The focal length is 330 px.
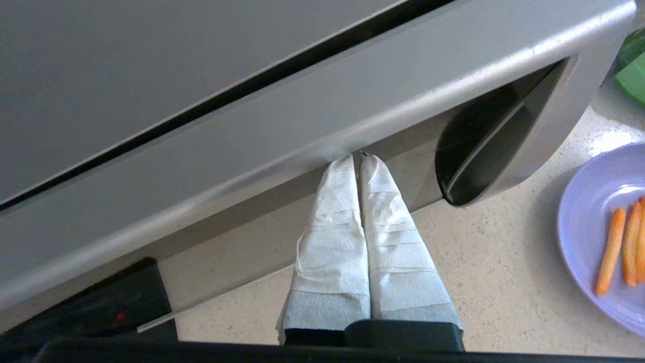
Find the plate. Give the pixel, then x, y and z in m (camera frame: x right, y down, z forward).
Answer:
(590, 227), at (0.276, 0.048, 0.331)

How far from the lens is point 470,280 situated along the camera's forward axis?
343 mm

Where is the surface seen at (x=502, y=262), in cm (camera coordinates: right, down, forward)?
(19.0, 8.7, 34.2)

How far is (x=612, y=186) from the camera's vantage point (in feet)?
1.12

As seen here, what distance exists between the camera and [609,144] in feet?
1.17

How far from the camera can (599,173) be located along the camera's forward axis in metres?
0.34

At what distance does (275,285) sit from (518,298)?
262 mm

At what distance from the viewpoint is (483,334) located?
32.8 cm

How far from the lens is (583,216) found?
332mm

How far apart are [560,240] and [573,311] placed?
0.08 metres

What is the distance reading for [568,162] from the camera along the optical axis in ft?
1.17

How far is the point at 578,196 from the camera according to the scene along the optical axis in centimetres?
33.0

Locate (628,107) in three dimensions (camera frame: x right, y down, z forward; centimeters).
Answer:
(34.6, -8.4, 36.4)

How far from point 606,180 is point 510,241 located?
0.392 feet

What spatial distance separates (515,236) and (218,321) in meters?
0.34
